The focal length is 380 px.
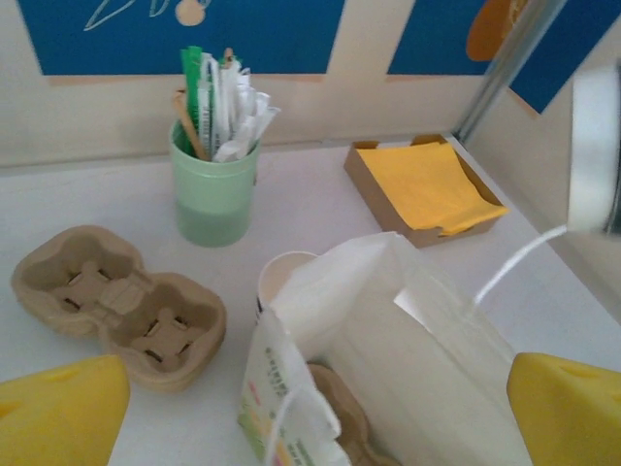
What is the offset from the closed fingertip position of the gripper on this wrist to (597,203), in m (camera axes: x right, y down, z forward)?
(0.100, -0.045, 0.041)

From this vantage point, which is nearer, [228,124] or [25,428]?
[25,428]

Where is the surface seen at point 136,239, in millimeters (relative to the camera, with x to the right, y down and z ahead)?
(-238, 9, 517)

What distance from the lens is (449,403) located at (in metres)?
0.285

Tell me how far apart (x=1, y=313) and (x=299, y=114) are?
0.528m

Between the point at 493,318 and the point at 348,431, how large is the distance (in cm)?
30.1

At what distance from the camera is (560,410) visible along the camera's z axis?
0.076 metres

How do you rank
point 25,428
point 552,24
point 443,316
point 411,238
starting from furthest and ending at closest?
1. point 552,24
2. point 411,238
3. point 443,316
4. point 25,428

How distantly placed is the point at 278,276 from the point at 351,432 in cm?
17.7

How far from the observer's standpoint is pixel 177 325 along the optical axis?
1.364 feet

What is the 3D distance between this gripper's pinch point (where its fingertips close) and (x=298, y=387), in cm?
10.6

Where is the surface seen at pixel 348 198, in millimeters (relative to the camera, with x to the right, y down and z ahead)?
(65, -58, 661)

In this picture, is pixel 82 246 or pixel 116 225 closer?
pixel 82 246

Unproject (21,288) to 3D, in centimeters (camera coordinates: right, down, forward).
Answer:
(-28.0, 5.5, 36.5)

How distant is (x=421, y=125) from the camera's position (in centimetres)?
85.7

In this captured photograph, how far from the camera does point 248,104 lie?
40.6cm

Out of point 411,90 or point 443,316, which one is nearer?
point 443,316

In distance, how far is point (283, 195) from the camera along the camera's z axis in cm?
63.0

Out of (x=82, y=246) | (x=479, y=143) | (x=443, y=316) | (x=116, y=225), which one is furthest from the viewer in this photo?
(x=479, y=143)

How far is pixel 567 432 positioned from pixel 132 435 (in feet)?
1.351

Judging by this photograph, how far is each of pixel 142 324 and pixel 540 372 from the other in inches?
15.57

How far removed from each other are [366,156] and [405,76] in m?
0.194

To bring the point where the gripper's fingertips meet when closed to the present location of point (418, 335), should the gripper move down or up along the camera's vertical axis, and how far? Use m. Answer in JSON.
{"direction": "down", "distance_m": 0.041}

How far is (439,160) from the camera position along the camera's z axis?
0.710 meters

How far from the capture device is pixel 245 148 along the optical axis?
1.366 feet

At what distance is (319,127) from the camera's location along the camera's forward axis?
0.747 m

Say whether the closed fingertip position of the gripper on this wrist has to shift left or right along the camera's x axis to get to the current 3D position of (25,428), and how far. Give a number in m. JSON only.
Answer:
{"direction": "left", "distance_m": 0.049}
